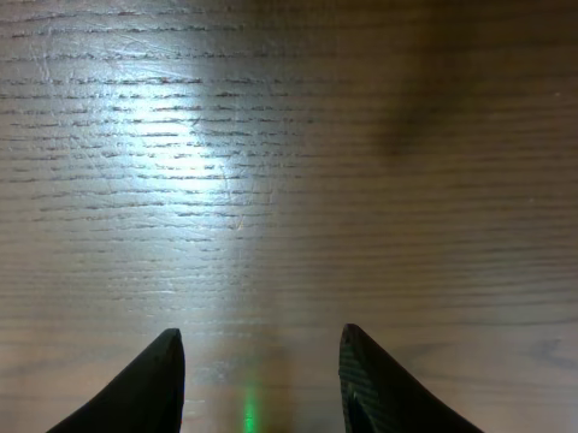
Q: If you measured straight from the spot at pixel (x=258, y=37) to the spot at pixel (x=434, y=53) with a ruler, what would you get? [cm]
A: 4.2 cm.
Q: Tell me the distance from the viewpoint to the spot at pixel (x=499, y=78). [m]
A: 0.102 m.
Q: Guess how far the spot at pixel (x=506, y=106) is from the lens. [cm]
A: 10.8 cm.
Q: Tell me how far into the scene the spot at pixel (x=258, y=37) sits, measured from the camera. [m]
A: 0.089 m.
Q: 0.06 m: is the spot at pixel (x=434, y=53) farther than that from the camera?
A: Yes.
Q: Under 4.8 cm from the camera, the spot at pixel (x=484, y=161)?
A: No.
